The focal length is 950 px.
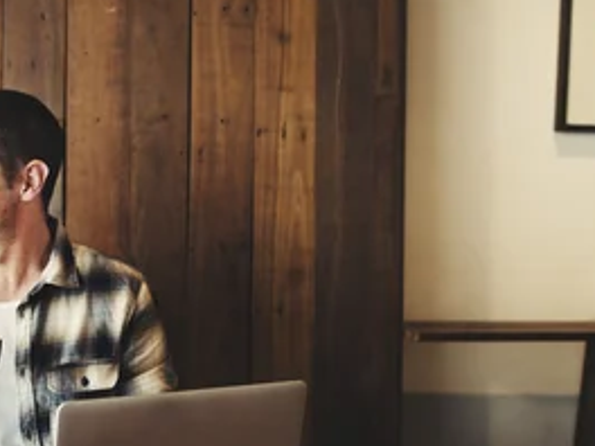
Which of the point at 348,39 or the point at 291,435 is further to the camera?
the point at 348,39

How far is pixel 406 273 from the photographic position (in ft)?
8.84

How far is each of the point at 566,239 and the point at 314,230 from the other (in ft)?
2.73

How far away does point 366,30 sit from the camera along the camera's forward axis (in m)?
2.39

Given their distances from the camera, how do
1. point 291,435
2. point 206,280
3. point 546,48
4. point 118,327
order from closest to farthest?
point 291,435 < point 118,327 < point 206,280 < point 546,48

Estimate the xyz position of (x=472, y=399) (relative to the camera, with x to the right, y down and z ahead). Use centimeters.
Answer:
(49, 51, 279)

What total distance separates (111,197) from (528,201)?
1196 millimetres

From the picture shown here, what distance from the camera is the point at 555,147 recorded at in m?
2.78

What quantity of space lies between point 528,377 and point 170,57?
4.56ft

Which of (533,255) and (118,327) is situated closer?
(118,327)

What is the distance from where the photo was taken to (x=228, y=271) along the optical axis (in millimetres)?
2340

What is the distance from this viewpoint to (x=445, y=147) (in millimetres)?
2701

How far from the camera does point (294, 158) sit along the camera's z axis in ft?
7.76

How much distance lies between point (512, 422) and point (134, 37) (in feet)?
5.03

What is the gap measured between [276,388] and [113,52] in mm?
1304

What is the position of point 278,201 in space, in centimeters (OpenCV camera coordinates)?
(-5, -5, 236)

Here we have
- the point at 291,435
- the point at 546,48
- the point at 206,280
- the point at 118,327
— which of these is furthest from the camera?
the point at 546,48

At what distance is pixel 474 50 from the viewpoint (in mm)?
2717

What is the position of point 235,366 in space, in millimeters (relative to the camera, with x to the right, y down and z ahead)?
(-154, 354, 2348)

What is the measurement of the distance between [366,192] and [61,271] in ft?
2.66

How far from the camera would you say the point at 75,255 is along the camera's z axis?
2010 millimetres

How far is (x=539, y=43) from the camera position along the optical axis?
9.04 feet

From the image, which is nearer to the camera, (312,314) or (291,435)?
(291,435)
